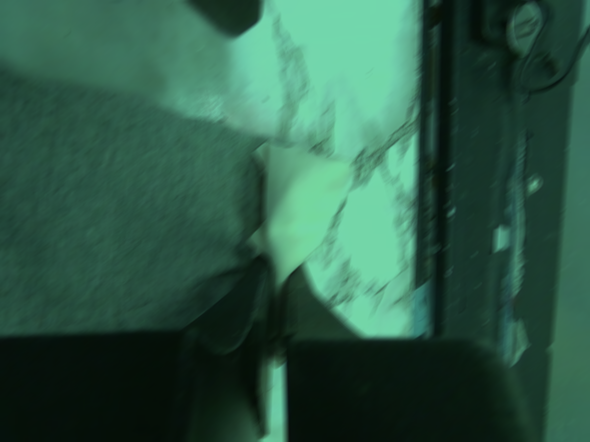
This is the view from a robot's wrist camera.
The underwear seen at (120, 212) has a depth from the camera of 12.7cm.
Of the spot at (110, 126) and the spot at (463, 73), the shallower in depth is the spot at (110, 126).
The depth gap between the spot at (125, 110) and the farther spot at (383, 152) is 5.8cm.
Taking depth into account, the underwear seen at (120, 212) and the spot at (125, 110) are 3.6cm apart.
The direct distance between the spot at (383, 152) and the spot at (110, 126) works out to 12.3cm.
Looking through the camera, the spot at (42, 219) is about 11.6cm away.
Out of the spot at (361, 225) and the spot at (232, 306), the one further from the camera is the spot at (361, 225).
